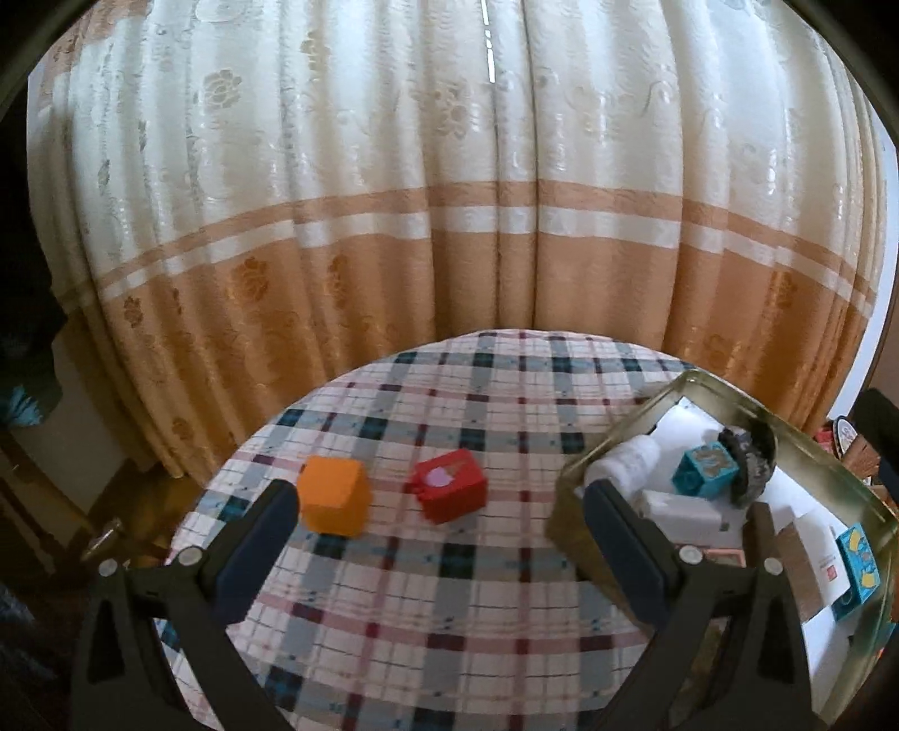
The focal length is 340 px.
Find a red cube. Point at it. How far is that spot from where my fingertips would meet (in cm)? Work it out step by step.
Where the fingertips would meet: pixel (439, 474), depth: about 13.1 cm
Red cube: pixel (449, 492), depth: about 20.1 cm
Forward = object depth - fingertip depth = 20.1 - 13.1 = 7.0 cm
Right of the fingertips: about 0.6 cm
Down from the fingertips: about 3.0 cm
Straight-line distance = sqrt(forward^2 + right^2 + down^2) = sqrt(7.0^2 + 0.6^2 + 3.0^2) = 7.6 cm
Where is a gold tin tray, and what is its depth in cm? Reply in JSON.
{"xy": [567, 506], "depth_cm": 17.2}
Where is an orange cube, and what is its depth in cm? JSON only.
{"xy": [334, 495], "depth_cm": 19.5}
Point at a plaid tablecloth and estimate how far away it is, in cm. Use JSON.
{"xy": [449, 590], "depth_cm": 17.7}
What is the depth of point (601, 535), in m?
0.09
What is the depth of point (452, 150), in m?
0.35
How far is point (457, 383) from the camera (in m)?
0.33
